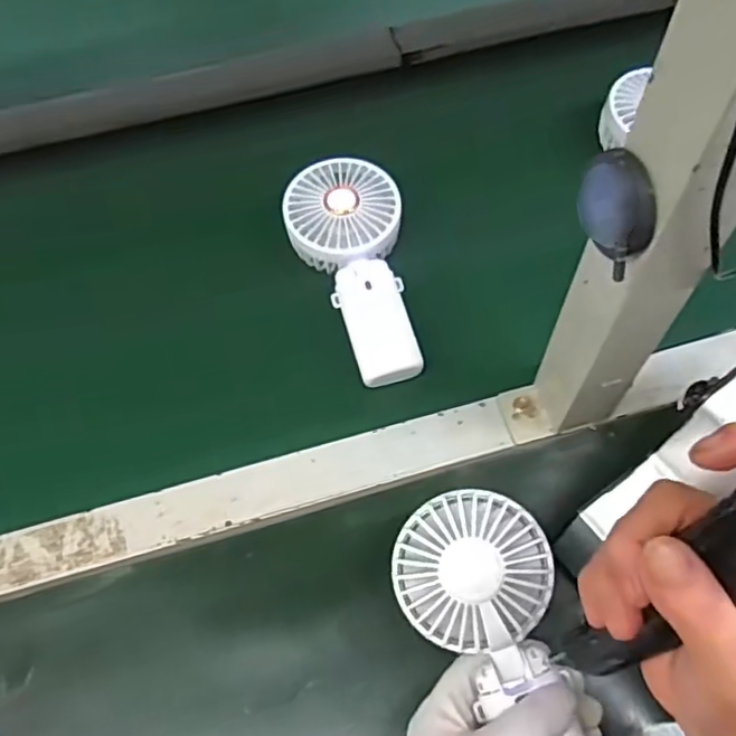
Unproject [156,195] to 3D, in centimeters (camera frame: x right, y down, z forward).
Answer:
(-22.9, -18.3, 76.1)

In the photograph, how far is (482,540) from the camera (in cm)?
34.9

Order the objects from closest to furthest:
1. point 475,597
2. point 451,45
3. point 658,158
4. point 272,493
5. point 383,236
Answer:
1. point 658,158
2. point 475,597
3. point 272,493
4. point 383,236
5. point 451,45

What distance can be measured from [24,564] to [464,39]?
21.97 inches

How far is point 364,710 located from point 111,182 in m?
0.598

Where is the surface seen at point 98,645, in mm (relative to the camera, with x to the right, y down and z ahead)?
(-161, 169, 399)

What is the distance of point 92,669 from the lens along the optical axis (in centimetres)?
39.3

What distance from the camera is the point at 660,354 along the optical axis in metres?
0.522

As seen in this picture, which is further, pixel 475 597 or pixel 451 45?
pixel 451 45

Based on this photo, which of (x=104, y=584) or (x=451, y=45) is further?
(x=451, y=45)

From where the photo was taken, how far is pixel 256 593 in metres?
0.415

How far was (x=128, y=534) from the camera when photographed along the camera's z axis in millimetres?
432

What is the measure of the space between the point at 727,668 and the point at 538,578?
148 mm

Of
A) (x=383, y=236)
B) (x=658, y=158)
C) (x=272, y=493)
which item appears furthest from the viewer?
(x=383, y=236)

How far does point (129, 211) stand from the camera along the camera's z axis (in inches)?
29.67

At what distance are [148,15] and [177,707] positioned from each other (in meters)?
0.736

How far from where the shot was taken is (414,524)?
36.8 cm

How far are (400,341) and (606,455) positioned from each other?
0.537ft

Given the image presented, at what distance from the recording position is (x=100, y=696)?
385 millimetres

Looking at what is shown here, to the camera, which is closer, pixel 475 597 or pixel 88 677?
pixel 475 597

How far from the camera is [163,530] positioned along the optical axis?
1.418 feet

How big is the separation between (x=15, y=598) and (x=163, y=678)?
0.110m

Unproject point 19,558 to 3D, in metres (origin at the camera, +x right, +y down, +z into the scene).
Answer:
(-0.220, 0.123, 0.425)
